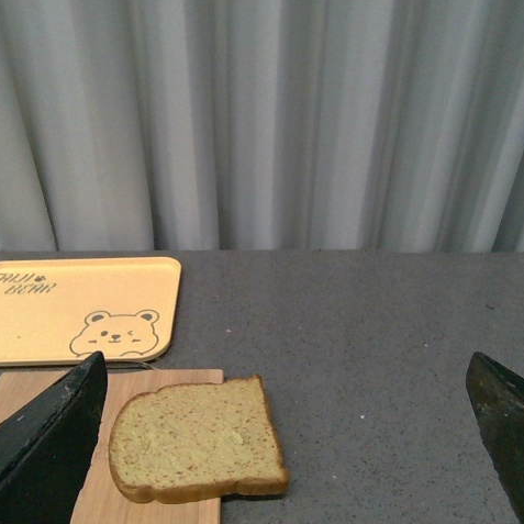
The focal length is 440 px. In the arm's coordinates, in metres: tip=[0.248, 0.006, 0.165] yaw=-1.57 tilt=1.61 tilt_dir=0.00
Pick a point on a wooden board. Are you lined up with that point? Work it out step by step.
Wooden board: at (8, 401)
Where the gripper would land if lowered straight down: below the picture
Error right in the picture ~ -0.255 m
Error up in the picture ~ 0.244 m
Picture right, in the arm's axes = (cos(yaw), sin(yaw)) = (cos(-1.57), sin(-1.57)) = (0.001, -1.000)
Picture up, in the arm's axes = (-sin(yaw), cos(yaw)) = (1.000, 0.001)
Move = error right * picture right + error up * picture up = -0.255 * (0.001, -1.000) + 0.244 * (1.000, 0.001) = (0.244, 0.255) m
New position = tip + move = (0.248, 0.006) + (0.244, 0.255) = (0.492, 0.261) m
Length of the move = sqrt(0.244**2 + 0.255**2) = 0.353 m
Lined up (within 0.02 m)? 0.353 >= 0.02, so no
